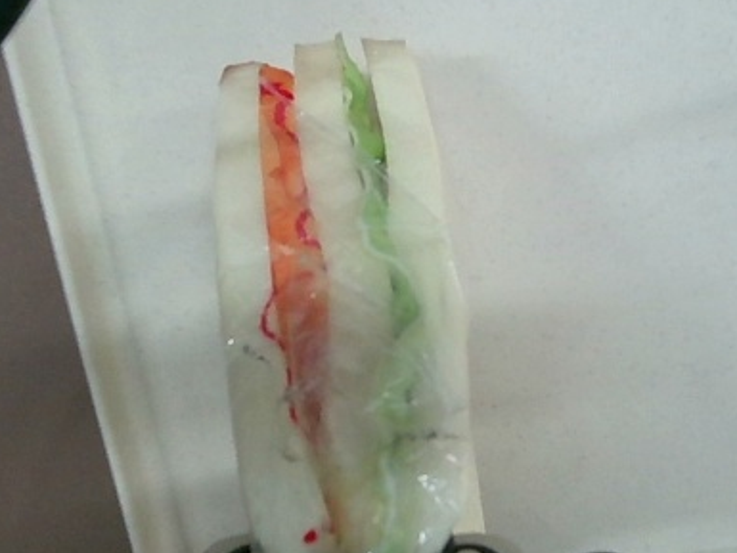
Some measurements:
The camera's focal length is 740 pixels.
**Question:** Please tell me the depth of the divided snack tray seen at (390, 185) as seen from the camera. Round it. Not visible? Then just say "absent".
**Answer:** absent

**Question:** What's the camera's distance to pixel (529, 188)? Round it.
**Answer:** 0.21 m

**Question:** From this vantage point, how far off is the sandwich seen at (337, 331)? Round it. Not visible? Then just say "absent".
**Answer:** 0.12 m

